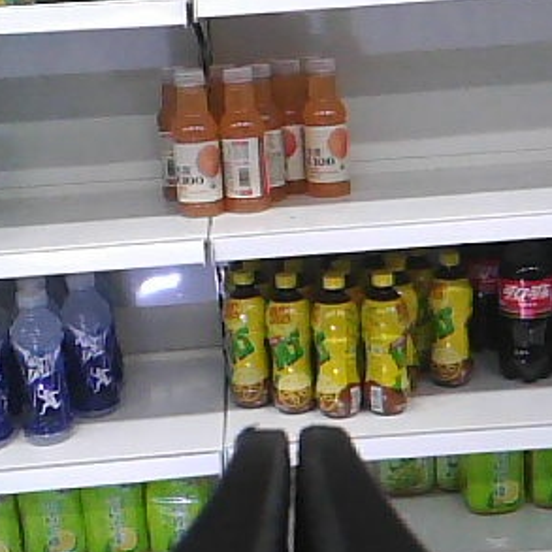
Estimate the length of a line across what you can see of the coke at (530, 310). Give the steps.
Physical size ≈ 6.3 cm
Endpoints: (500, 310), (551, 310)
Size in pixels = 551 − 500 = 51 px
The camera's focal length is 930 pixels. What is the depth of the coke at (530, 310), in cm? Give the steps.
Distance from the camera = focal length × physical size ÷ size in pixels = 930 × 6.3 ÷ 51 = 114.9 cm
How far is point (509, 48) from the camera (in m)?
1.46
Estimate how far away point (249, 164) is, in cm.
108.8
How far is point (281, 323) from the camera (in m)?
1.13
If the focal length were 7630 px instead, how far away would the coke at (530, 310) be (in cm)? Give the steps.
Distance from the camera = focal length × physical size ÷ size in pixels = 7630 × 6.3 ÷ 51 = 942.5 cm
